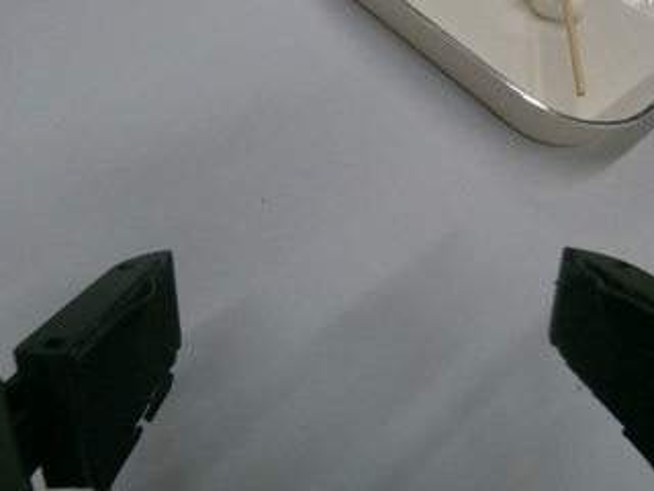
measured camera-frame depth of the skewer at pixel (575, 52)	19 centimeters.
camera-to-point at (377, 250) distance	13 centimeters.
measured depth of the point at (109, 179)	14 centimeters.
